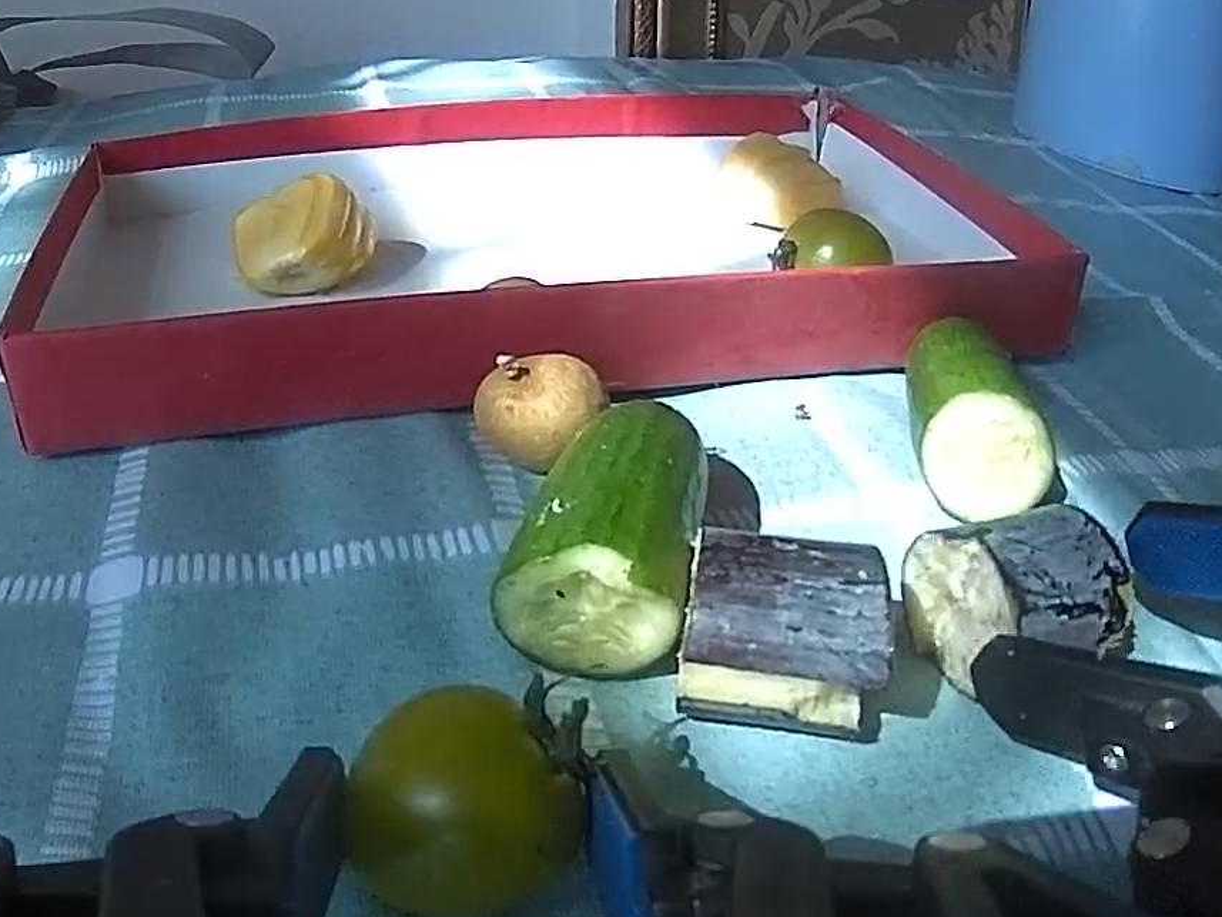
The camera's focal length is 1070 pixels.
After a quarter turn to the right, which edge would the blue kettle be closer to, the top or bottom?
bottom

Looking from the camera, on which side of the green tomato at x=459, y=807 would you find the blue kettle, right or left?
right

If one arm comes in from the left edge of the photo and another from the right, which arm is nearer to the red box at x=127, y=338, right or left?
left

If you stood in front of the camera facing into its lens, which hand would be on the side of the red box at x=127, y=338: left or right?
right

